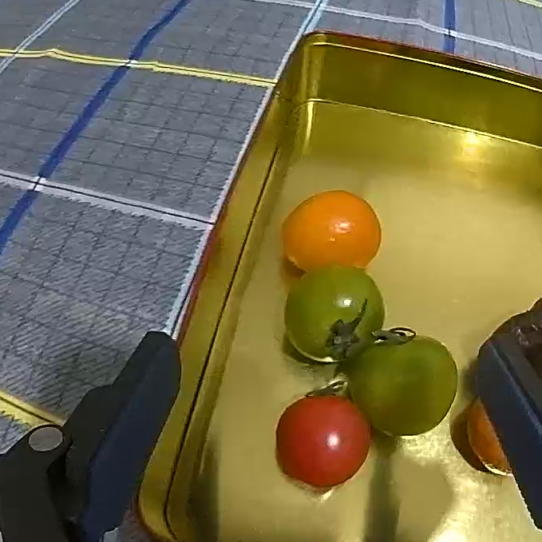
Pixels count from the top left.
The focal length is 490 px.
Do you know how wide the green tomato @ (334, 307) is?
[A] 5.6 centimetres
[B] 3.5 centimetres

[B]

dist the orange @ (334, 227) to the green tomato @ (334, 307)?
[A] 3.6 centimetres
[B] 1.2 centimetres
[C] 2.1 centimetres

[A]

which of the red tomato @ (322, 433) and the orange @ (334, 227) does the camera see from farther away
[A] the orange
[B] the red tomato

[A]

